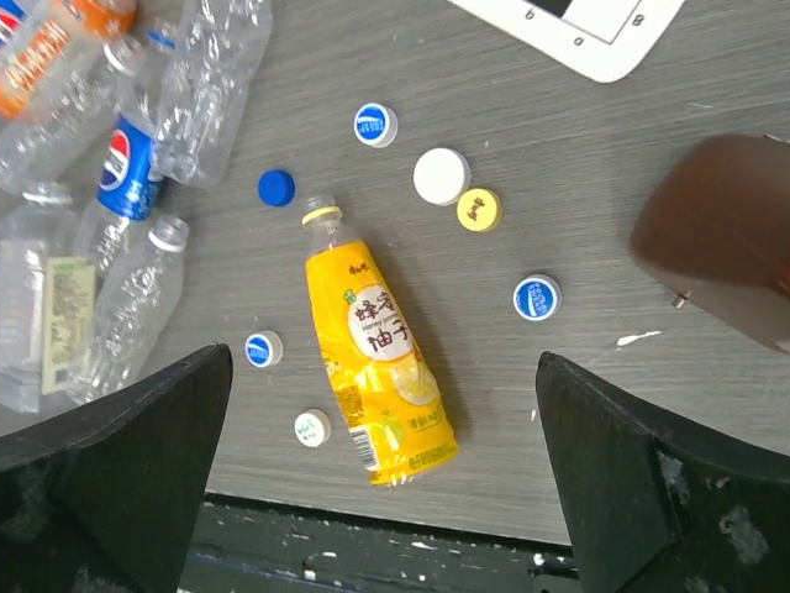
Input: After a left-right mirror of this image, would the Pepsi bottle at column 112, row 229 sit in the right or left half?
A. right B. left
Output: A
Input: In image coordinates where y increases downward, which object has the smaller y value: the white cap at column 440, row 172 or the yellow bottle at column 382, row 382?
A. the yellow bottle B. the white cap
Output: B
Input: After mirroring the image horizontally, which of the two has the smaller x coordinate, the yellow bottle at column 382, row 382 or the Pepsi bottle at column 112, row 229?
A. the Pepsi bottle B. the yellow bottle
Output: B
